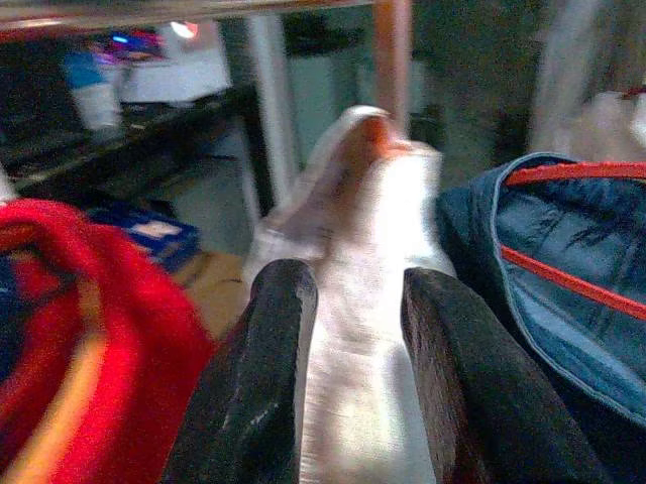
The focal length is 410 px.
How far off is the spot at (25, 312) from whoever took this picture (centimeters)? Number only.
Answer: 22.0
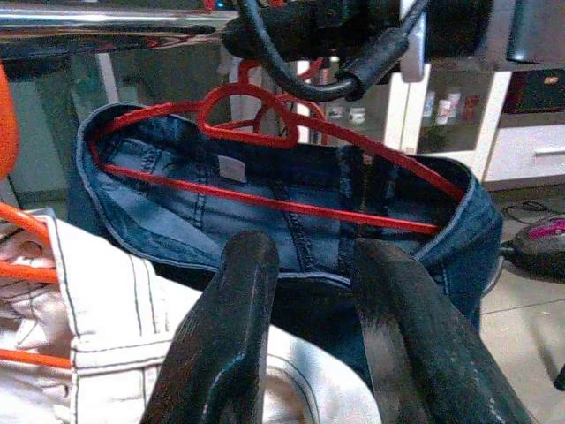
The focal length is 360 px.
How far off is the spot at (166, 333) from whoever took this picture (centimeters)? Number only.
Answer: 15.6
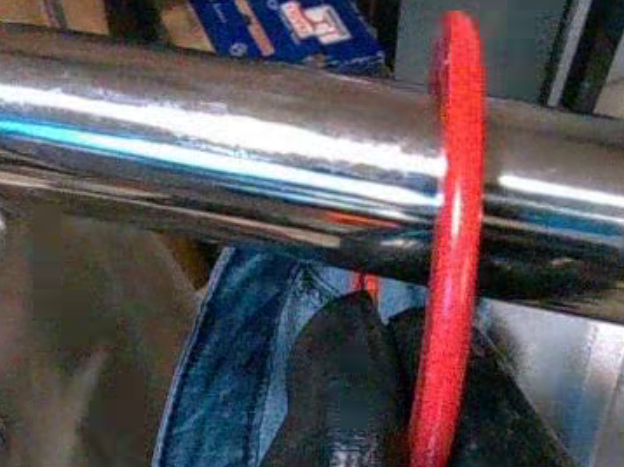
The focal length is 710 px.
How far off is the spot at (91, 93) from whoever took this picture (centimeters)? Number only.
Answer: 10.5
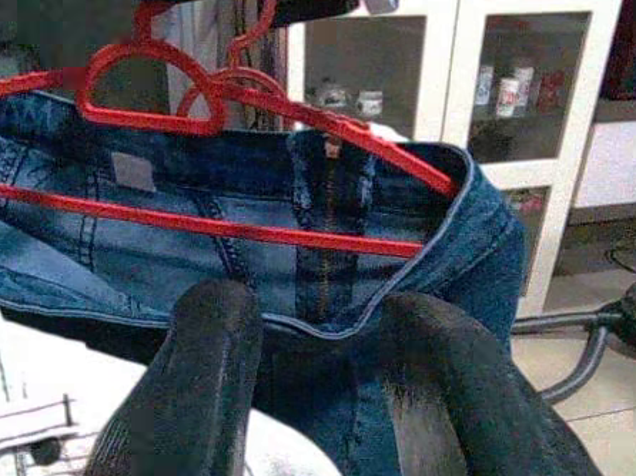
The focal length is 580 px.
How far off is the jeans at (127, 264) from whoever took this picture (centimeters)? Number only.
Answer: 29.5
